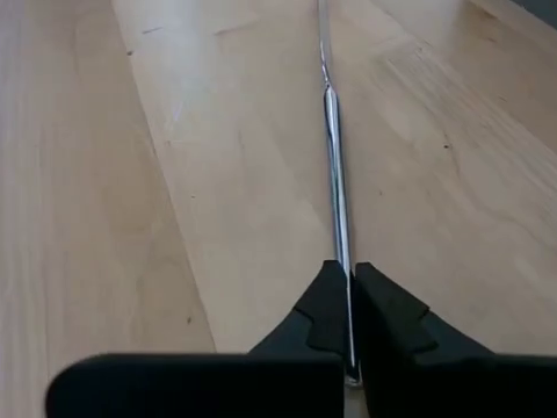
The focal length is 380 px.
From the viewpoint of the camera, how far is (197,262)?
0.374 ft

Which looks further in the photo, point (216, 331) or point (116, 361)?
point (216, 331)

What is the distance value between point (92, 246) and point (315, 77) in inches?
4.11

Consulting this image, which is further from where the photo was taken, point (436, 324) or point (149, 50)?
point (149, 50)

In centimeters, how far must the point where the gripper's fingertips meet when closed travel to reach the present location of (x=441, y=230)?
3.1

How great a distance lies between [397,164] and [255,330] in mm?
70

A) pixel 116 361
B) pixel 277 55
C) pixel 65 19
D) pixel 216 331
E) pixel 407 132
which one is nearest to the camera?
pixel 116 361

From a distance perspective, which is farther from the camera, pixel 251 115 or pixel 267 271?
pixel 251 115

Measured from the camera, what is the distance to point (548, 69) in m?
0.142

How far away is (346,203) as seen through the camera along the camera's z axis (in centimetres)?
11.7

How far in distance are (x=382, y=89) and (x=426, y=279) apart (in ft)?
0.259

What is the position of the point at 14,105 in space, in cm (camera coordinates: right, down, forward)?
(-11.6, -4.6, 17.5)

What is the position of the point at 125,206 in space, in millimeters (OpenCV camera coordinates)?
(-51, -1, 131)

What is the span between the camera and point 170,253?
11.7 centimetres

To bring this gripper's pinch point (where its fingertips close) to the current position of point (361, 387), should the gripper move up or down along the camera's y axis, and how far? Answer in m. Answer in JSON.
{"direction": "down", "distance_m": 0.025}

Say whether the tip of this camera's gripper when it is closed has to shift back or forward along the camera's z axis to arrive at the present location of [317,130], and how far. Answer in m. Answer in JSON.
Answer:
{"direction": "forward", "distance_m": 0.030}

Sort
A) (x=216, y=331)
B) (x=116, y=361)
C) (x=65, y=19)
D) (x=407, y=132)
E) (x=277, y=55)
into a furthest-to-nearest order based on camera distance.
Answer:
(x=65, y=19) > (x=277, y=55) > (x=407, y=132) > (x=216, y=331) > (x=116, y=361)

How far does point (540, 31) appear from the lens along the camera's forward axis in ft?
0.510

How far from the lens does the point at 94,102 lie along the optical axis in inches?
6.71

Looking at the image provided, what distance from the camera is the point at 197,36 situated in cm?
18.8

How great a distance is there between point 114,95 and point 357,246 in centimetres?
12.8

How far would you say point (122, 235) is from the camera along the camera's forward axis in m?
0.125

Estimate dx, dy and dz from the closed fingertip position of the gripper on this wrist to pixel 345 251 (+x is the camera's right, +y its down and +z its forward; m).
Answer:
(-0.001, -0.006, 0.000)

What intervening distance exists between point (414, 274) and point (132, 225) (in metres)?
0.090

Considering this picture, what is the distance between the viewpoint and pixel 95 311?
0.371 ft

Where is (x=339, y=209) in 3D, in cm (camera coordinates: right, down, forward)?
(1.9, 0.0, 11.6)
